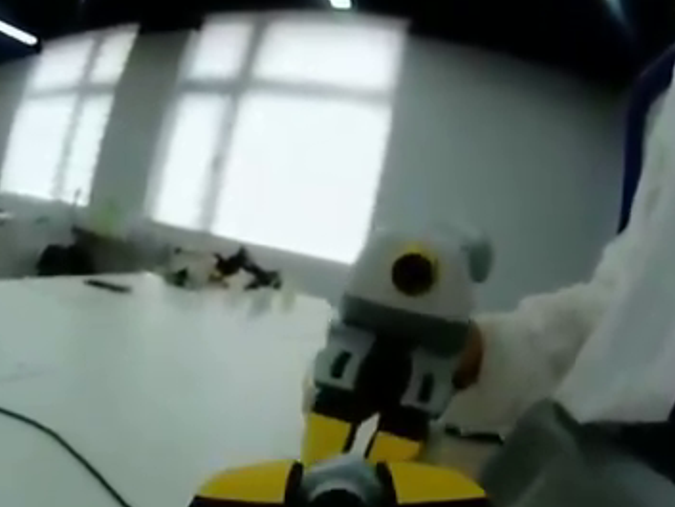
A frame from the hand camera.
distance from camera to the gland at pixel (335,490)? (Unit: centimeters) 8.6 centimeters or so.
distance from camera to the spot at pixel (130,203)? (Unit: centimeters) 274.5 centimeters or so.
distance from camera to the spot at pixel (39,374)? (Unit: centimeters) 51.3 centimeters or so.
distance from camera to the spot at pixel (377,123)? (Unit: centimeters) 248.9 centimeters or so.
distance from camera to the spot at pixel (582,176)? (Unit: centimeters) 225.3 centimeters or so.
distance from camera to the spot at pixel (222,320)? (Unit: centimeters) 123.0 centimeters or so.
